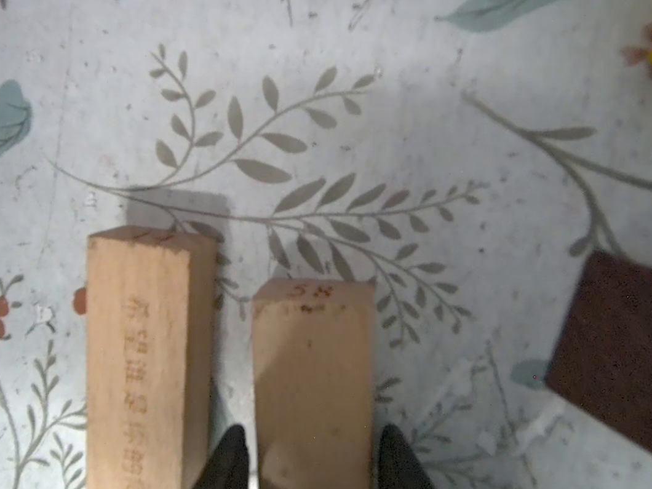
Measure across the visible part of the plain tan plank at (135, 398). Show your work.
Actual size ≈ 2.7 cm
Edges: (87, 397), (208, 401)
Size in the image = √((208 - 87)² + (401 - 397)²) = 121 px
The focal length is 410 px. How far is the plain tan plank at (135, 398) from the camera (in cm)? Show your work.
Depth = focal length × actual size / size in the image = 410 × 2.7 / 121 = 9.1 cm
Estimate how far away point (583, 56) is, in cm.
8.1
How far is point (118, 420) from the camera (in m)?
0.09
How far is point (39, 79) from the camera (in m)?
0.10
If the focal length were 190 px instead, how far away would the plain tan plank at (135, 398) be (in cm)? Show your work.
Depth = focal length × actual size / size in the image = 190 × 2.7 / 121 = 4.2 cm
